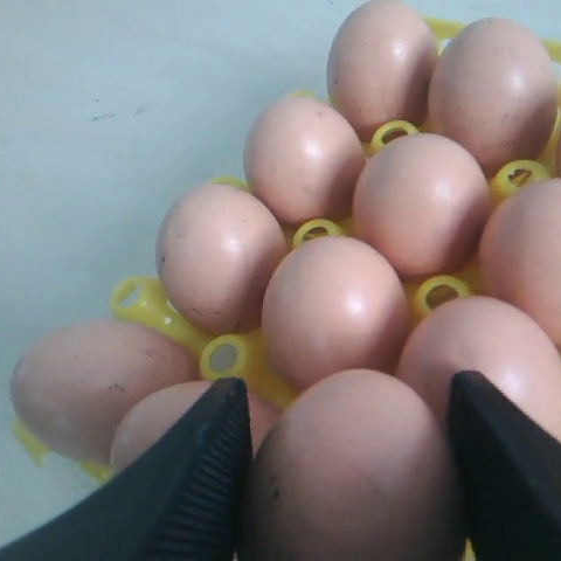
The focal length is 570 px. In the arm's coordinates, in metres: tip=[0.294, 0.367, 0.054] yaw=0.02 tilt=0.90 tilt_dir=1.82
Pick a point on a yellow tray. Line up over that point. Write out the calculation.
Yellow tray: at (144, 297)
Where the gripper would land: (348, 418)
Offset right in the image ~ -0.078 m
Offset up in the image ~ 0.053 m
Image right, in the arm's axes = (cos(yaw), sin(yaw)) = (cos(0.02), sin(0.02)) = (1.000, 0.020)
Image up, in the arm's axes = (-sin(yaw), cos(yaw)) = (-0.020, 1.000)
Move = offset right * image right + offset up * image up = -0.078 * (1.000, 0.020) + 0.053 * (-0.020, 1.000) = (-0.079, 0.051) m
Goal = tip + move = (0.294, 0.367) + (-0.079, 0.051) = (0.215, 0.418) m
Distance to move = sqrt((-0.079)**2 + 0.051**2) = 0.094 m
Lined up to begin with (within 0.02 m)? 0.094 >= 0.02, so no
